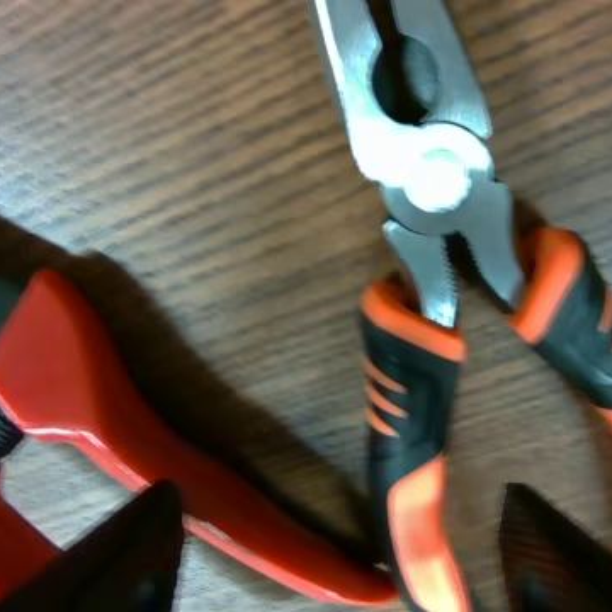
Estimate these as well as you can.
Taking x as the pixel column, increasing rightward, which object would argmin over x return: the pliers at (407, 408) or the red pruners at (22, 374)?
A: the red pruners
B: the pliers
A
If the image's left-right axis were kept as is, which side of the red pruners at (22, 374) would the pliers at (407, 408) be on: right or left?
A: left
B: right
B
